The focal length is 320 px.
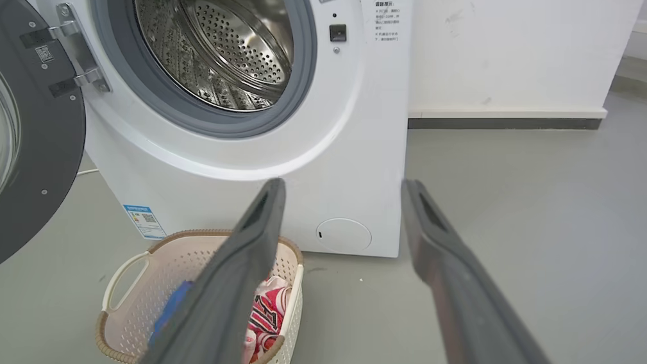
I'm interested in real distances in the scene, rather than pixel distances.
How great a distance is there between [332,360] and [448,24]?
919 millimetres

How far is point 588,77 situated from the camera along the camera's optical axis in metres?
0.918

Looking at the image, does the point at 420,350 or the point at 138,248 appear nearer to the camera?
the point at 420,350

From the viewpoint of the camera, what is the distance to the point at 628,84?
118.0 centimetres

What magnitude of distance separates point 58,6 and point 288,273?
566mm

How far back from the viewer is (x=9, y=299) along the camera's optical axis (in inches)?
28.80

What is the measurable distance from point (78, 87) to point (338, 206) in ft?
1.532

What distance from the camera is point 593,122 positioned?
3.274ft

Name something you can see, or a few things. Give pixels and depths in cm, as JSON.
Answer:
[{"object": "white laundry basket", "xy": [185, 249], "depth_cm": 63.3}, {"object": "white washing machine", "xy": [352, 154], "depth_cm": 51.4}]

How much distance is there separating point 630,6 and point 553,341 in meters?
0.924

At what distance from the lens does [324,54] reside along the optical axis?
0.436m

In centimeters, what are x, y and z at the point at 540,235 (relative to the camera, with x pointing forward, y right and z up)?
(70.7, 50.1, -12.4)

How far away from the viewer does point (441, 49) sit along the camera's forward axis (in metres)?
0.943

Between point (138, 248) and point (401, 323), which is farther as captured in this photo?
point (138, 248)

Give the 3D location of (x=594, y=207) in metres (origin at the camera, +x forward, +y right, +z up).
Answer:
(0.750, 0.677, -0.064)

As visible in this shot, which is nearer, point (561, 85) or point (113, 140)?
point (113, 140)

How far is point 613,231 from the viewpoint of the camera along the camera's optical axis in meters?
0.687

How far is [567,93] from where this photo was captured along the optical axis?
958 mm
